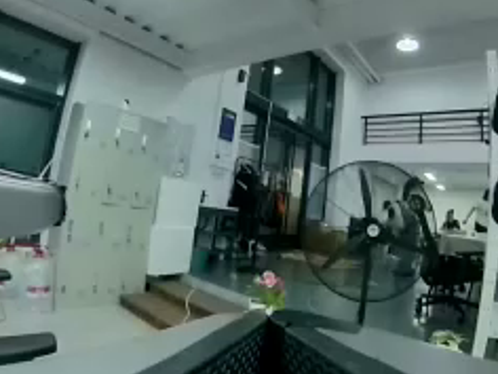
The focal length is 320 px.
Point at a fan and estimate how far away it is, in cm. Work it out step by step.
Position in the image: (364, 208)
Opposite edges: (321, 180), (416, 279)
Span in pixels = √((416 - 321)² + (279 - 180)²) = 137 px
Actual span ≈ 78.2 cm
Distance from the camera = focal length × actual span / span in pixels = 320 × 78.2 / 137 = 182.7 cm
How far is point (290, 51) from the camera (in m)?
2.994
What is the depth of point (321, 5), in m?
2.670
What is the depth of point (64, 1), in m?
2.638
